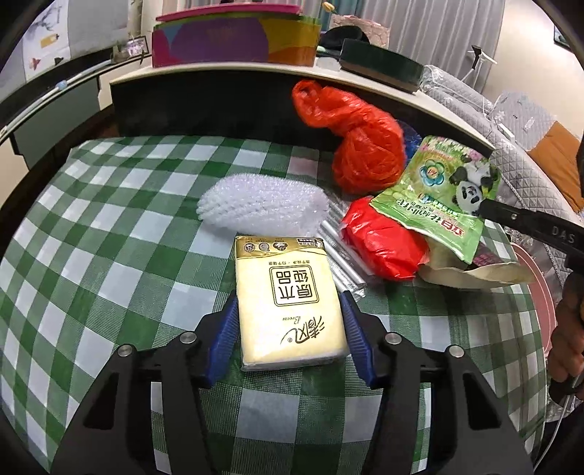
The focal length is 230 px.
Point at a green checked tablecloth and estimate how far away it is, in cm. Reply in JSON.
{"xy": [110, 227], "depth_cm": 15.3}
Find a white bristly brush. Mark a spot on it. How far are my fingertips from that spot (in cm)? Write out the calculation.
Where the fingertips would meet: pixel (291, 296), depth ≈ 13.1 cm
White bristly brush: pixel (263, 203), depth ≈ 14.1 cm
Ahead = object depth − fingertip depth = 14.1 − 13.1 = 1.0 cm
Right of the fingertips ≈ -1.8 cm
Down from the fingertips ≈ -5.7 cm
Straight-line distance = √(ahead² + right² + down²) = √(1.0² + (-1.8)² + (-5.7)²) = 6.1 cm
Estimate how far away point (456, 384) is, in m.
0.046
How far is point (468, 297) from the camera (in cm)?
16.0
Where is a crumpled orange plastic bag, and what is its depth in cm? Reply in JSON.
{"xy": [365, 146], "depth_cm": 17.1}
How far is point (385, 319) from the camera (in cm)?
14.1
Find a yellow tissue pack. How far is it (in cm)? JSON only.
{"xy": [290, 300], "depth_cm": 10.6}
